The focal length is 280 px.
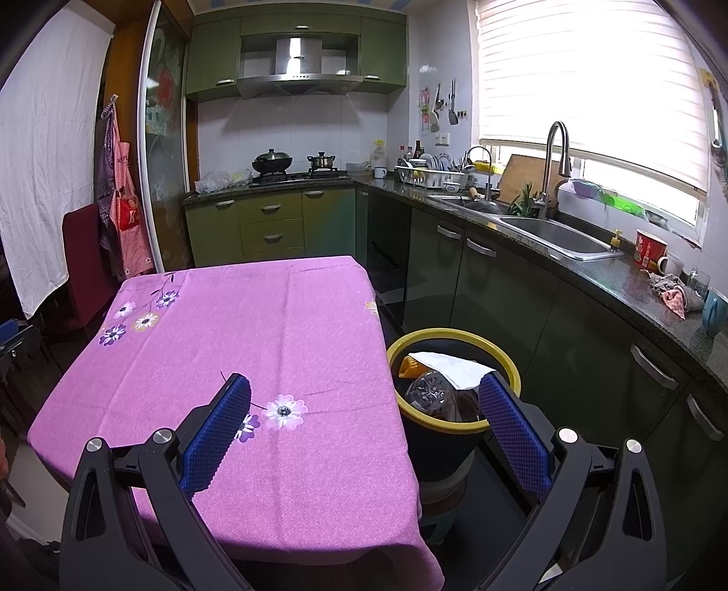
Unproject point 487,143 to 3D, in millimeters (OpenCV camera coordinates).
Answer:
(756, -939, 1374)

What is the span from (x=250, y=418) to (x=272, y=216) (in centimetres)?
182.5

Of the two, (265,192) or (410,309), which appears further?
(265,192)

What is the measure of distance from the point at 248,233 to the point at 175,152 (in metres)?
0.863

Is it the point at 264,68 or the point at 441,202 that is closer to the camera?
the point at 441,202

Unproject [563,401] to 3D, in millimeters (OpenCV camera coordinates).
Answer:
(513, 258, 544)

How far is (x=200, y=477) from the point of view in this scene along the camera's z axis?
2.42 inches

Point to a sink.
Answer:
[555,238]

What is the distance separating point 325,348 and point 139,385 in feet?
0.983

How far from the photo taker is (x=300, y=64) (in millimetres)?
1563

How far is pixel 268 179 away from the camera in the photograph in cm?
194.9

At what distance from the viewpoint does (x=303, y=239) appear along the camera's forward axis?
2024 millimetres

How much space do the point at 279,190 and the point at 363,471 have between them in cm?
192.3

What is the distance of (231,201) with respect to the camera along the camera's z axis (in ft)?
5.689

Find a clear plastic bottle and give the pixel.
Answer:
(428, 391)

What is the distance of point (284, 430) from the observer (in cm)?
27.7

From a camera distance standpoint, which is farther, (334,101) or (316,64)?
(334,101)

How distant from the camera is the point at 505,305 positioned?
0.748 metres

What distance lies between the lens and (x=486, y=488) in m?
0.774
